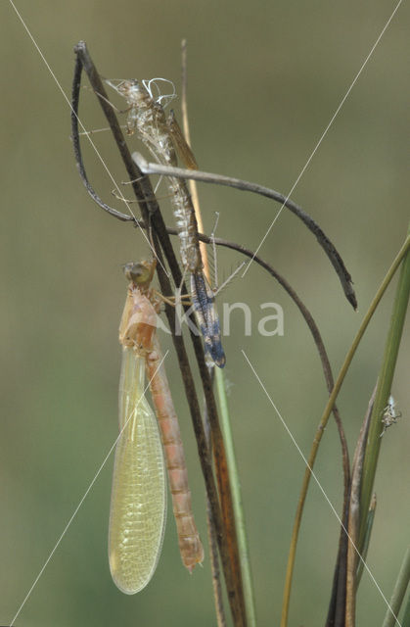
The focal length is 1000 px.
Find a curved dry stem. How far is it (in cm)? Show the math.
Pixel: (267, 194)
Opposite edges: (134, 153), (355, 296)
Apparent size = sqrt((355 - 134)**2 + (296 - 153)**2) = 263 px
Real size ~ 2.3 cm
Distance from the camera = focal length * real size / apparent size = 1000 * 2.3 / 263 = 8.7 cm
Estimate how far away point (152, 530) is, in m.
0.127
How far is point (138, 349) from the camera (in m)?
0.124
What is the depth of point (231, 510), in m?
0.102
